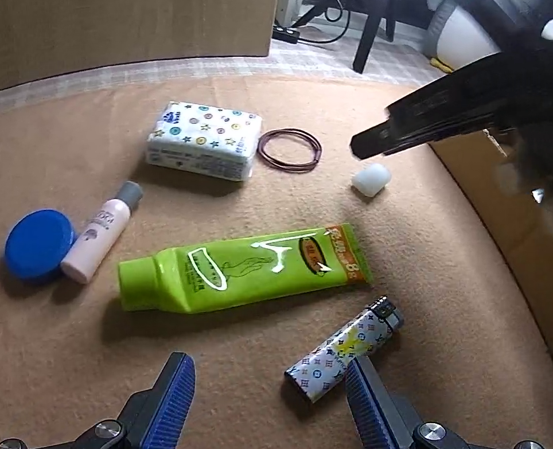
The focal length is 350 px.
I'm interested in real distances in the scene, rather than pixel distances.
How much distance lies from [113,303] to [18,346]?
0.230 feet

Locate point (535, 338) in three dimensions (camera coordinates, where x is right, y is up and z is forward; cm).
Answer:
(23.6, -9.3, 24.7)

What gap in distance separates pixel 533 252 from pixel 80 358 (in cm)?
36.2

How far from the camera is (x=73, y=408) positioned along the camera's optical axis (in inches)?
6.10

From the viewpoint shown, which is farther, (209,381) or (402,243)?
(402,243)

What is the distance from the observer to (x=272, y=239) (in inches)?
9.07

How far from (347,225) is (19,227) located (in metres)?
0.236

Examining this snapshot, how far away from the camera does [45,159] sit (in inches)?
9.84

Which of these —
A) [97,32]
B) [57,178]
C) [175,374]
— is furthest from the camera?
[97,32]

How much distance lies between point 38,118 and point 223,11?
0.223 m

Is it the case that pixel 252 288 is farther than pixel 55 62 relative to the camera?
No

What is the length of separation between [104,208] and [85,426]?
0.447ft

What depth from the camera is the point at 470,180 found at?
1.054 ft

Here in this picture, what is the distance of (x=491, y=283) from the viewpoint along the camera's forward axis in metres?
0.269

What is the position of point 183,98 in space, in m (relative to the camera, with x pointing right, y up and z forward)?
(-0.087, 0.123, 0.320)

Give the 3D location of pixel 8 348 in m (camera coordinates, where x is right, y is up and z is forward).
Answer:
(-0.165, -0.070, 0.163)

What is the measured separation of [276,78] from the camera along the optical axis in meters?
0.367

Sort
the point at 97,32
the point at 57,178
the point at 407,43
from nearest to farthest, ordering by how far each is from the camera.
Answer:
the point at 57,178 → the point at 97,32 → the point at 407,43

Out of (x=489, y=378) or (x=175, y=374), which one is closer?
(x=175, y=374)

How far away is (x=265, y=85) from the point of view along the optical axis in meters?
0.357

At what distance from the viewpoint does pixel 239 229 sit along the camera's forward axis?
24.6 cm

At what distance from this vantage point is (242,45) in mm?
379

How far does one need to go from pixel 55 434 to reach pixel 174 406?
126mm
